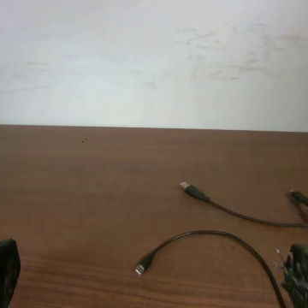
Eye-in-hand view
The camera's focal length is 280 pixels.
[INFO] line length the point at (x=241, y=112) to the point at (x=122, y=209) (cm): 35
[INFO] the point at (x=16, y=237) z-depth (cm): 35
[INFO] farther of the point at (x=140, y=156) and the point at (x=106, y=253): point at (x=140, y=156)
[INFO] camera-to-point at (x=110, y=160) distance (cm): 51
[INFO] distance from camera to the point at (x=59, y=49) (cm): 59
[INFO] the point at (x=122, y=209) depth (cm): 39
